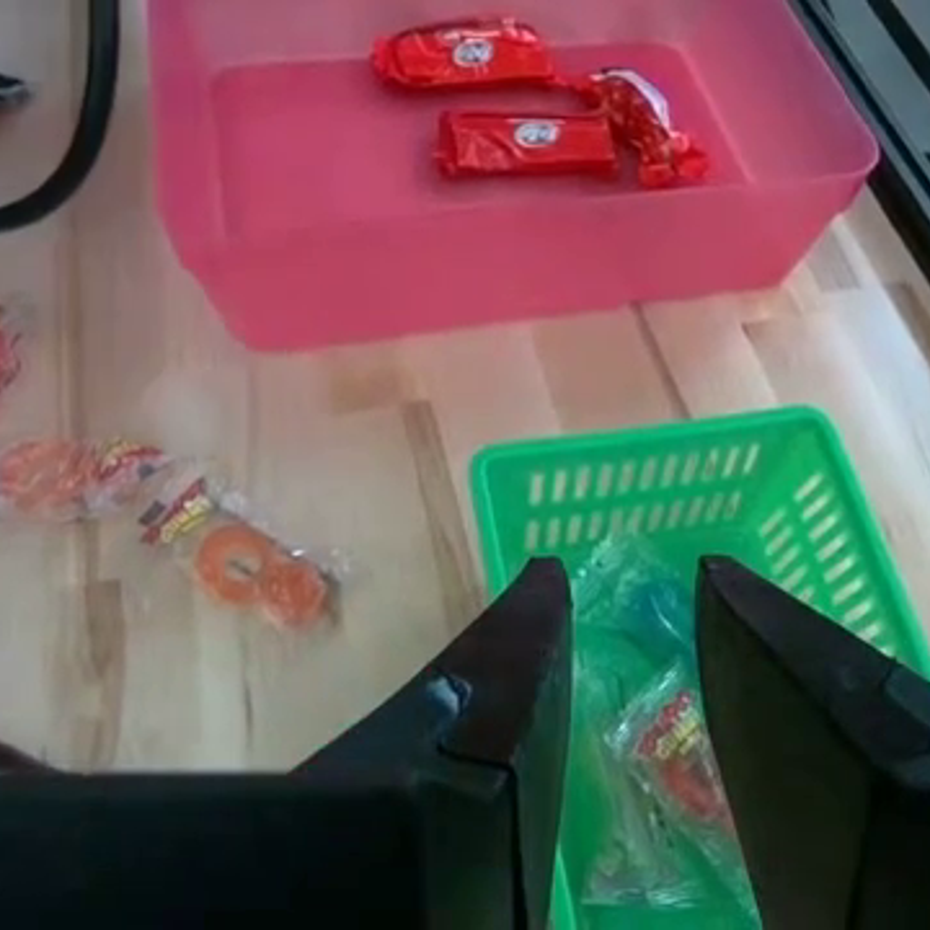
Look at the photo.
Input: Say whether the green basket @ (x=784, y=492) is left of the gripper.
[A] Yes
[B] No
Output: [B] No
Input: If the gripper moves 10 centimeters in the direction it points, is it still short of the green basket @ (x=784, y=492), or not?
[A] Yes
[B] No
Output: [A] Yes
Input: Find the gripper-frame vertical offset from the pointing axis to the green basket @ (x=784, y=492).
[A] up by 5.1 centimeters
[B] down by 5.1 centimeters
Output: [B] down by 5.1 centimeters
